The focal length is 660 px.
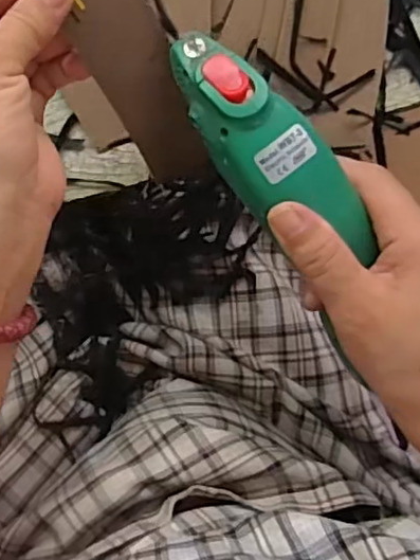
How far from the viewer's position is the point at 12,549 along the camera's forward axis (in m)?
0.34

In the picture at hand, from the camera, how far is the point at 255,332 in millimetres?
427

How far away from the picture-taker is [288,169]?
0.924ft

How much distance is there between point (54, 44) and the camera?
0.30m

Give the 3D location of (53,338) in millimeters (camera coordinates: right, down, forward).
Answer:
(-99, 36, 405)

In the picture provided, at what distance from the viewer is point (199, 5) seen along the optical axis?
388 millimetres

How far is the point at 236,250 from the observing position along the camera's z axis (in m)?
0.41

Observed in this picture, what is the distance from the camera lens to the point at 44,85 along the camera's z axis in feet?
1.03

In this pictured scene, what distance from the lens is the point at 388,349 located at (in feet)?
0.95

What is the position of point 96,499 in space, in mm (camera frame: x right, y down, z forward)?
(-58, 108, 328)

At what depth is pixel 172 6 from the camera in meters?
0.39

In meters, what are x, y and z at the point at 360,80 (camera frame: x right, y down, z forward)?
(0.090, -0.123, 0.412)

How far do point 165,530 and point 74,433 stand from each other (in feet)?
0.35
